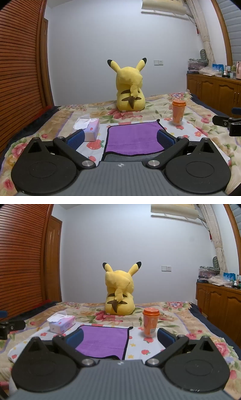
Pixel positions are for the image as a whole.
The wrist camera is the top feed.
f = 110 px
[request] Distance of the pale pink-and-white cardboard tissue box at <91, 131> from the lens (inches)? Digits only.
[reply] 19.4
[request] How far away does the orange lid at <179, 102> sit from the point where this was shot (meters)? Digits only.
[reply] 0.548
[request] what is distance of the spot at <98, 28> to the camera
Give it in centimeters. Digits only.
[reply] 159.3
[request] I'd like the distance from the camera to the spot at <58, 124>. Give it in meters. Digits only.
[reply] 0.685
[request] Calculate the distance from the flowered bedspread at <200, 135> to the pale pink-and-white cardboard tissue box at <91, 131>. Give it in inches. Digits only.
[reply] 21.1
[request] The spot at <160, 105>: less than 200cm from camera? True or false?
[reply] True.
